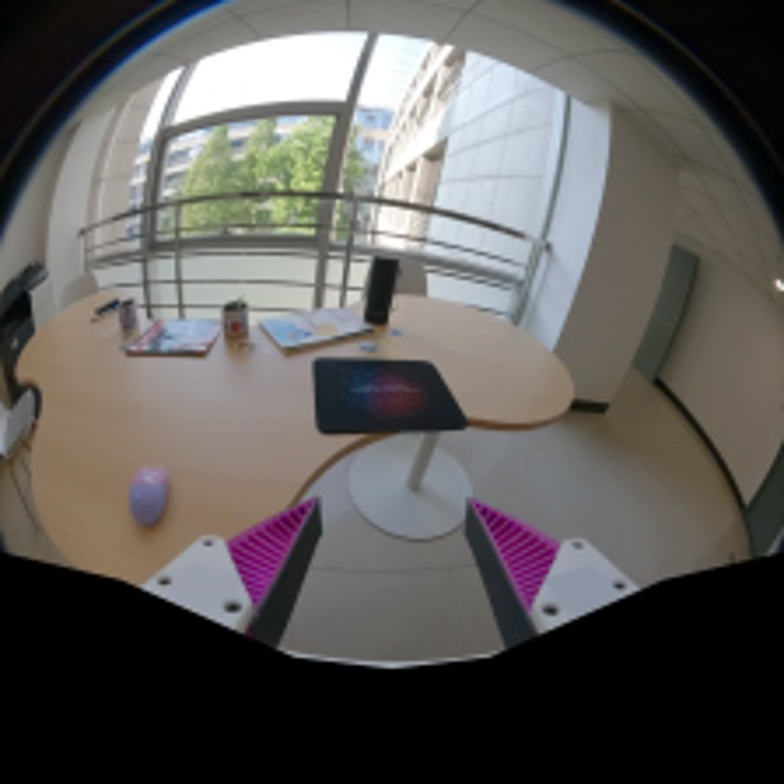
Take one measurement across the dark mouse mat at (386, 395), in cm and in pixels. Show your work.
True size: about 28.6 cm
Opposite edges: (316, 395), (449, 395)
Apparent size = 449 - 316 = 133 px
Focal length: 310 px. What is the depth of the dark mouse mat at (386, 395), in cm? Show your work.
Distance from the camera = focal length * true size / apparent size = 310 * 28.6 / 133 = 66.7 cm
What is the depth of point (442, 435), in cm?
170.6
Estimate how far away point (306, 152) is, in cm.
146.3
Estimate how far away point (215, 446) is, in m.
0.438
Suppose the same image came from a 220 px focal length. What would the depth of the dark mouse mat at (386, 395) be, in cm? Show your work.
Distance from the camera = focal length * true size / apparent size = 220 * 28.6 / 133 = 47.3 cm
